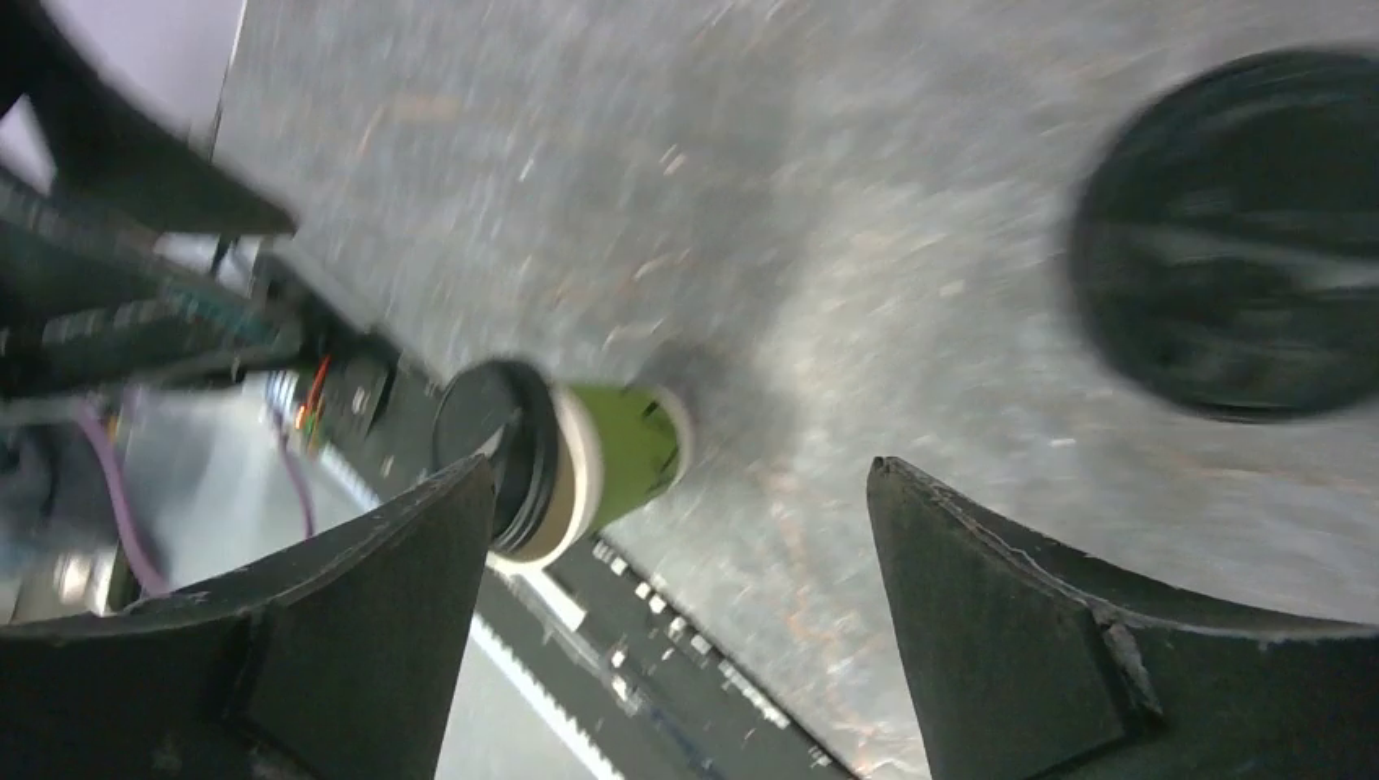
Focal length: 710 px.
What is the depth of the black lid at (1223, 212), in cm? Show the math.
True size ≈ 8.4 cm
Edges: (1223, 69), (1223, 416)
Apparent size = 416 - 69 = 347 px
Depth = focal length * true size / apparent size = 710 * 8.4 / 347 = 17.2 cm
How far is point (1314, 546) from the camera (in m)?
0.25
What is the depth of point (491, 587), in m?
0.48
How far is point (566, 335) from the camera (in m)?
0.43
